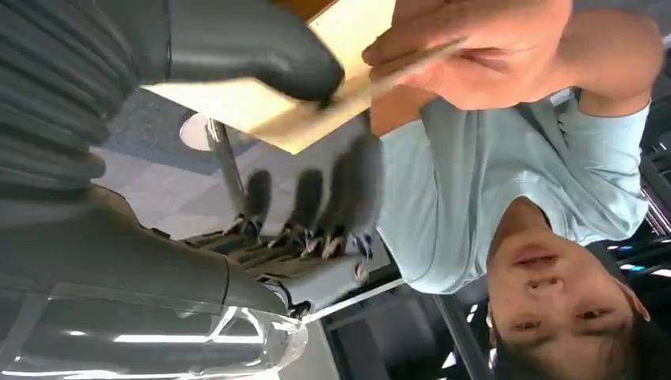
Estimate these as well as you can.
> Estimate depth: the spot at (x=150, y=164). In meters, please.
1.831 m
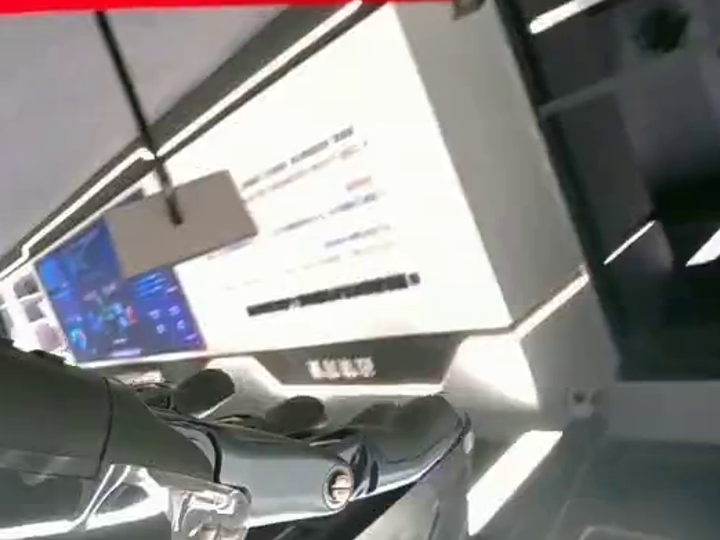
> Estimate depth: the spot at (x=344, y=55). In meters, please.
3.243 m
